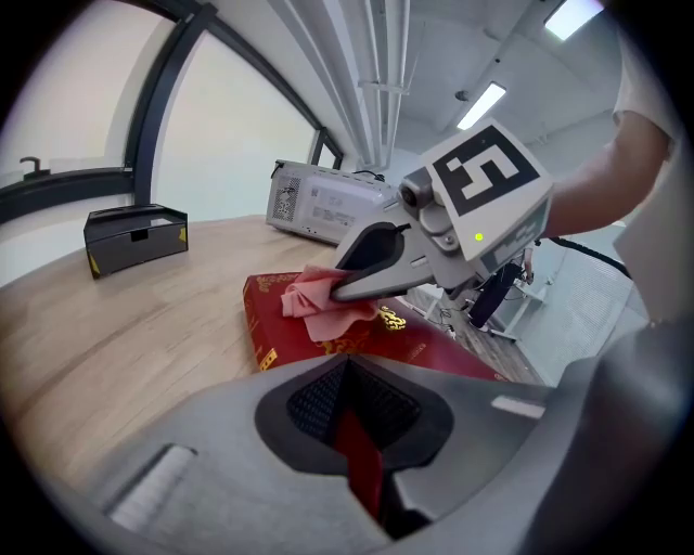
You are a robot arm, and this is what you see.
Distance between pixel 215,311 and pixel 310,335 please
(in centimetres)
13.8 cm
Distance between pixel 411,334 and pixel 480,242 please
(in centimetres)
12.0 cm
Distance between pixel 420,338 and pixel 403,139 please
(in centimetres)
437.5 cm
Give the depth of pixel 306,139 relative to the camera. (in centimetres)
149.4 cm
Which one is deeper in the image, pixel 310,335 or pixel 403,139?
pixel 403,139
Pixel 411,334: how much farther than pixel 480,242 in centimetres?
9.0 cm
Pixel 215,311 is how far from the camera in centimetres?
16.7 cm
